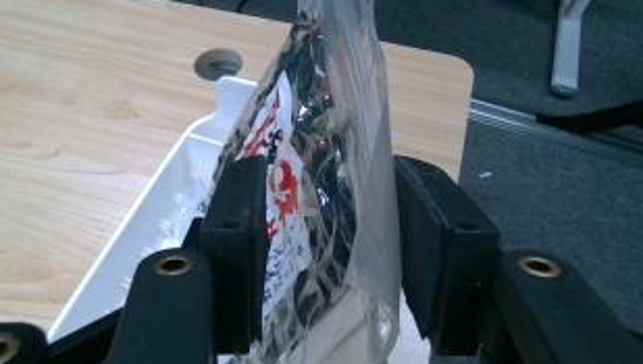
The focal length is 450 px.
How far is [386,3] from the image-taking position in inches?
59.40

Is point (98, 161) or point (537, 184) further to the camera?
point (537, 184)

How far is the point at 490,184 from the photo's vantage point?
1126 mm

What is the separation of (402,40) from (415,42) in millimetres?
38

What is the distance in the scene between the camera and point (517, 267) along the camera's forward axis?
71 mm

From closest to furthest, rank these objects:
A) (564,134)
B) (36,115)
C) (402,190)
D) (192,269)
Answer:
(192,269), (402,190), (36,115), (564,134)

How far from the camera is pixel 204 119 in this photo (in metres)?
0.35

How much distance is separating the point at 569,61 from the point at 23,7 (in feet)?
4.40

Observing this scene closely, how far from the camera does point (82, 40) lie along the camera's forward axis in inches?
18.40

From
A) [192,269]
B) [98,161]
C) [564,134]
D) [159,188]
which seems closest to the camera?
[192,269]

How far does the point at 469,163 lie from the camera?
1.16 m

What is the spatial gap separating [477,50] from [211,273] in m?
1.47

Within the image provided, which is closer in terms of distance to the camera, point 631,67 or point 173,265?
point 173,265

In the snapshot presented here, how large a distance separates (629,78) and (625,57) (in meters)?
0.10

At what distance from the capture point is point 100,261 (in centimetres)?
27.1

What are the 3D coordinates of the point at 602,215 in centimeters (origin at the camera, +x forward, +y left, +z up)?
(109.5, -64.9, -7.7)

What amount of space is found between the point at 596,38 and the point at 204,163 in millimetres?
1515

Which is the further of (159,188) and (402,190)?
(159,188)

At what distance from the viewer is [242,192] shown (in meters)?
0.09

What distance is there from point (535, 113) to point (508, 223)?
375 millimetres

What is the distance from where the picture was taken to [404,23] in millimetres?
1453

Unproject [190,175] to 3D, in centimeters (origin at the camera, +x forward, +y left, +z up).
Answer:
(35.2, 10.4, 0.5)

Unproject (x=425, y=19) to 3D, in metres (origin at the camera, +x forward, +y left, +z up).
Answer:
(1.470, -0.331, 0.521)
